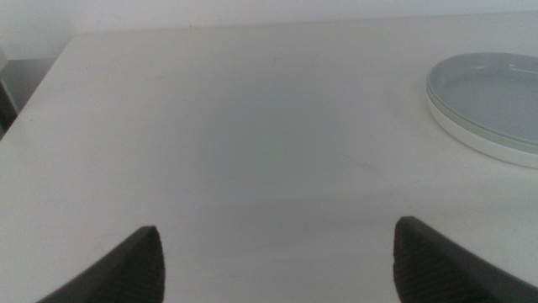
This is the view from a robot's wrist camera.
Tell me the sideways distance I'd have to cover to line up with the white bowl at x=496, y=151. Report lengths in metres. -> Right by 0.20 m.
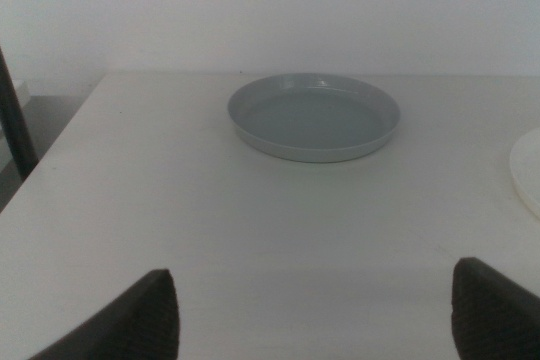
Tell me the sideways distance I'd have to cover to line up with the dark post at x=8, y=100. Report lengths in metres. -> Left by 0.25 m.
